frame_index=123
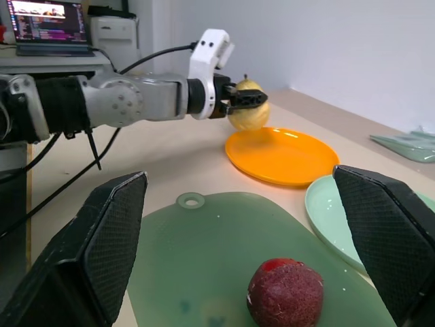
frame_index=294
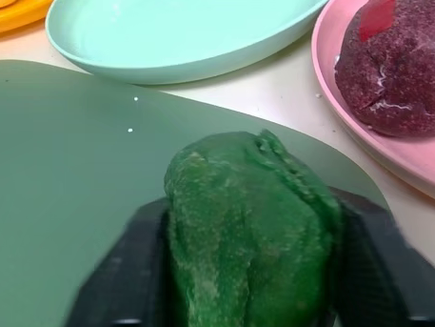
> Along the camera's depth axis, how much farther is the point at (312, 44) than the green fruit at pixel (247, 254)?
Relative to the camera, the point at (312, 44) is deeper than the green fruit at pixel (247, 254) by 103 millimetres.
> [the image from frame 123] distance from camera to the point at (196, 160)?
The distance from the camera to the point at (196, 160) comes out to 451 millimetres.
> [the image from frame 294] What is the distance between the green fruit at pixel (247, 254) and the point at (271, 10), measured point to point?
The point at (271, 10) lies at a distance from the green fruit at pixel (247, 254) of about 197 millimetres.
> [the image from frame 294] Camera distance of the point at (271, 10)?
As far as I can tell, the point at (271, 10) is 229 millimetres from the camera.
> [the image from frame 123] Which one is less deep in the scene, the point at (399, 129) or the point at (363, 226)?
In the depth comparison of the point at (399, 129) and the point at (363, 226), the closer one is the point at (363, 226).
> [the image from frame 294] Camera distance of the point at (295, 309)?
The point at (295, 309) is at a depth of 66 millimetres.
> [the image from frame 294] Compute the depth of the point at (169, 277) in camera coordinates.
The camera sees the point at (169, 277) at a depth of 73 millimetres.
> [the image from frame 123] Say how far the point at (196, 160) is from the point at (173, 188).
A straight line from the point at (196, 160) to the point at (173, 188) would be 89 millimetres long.
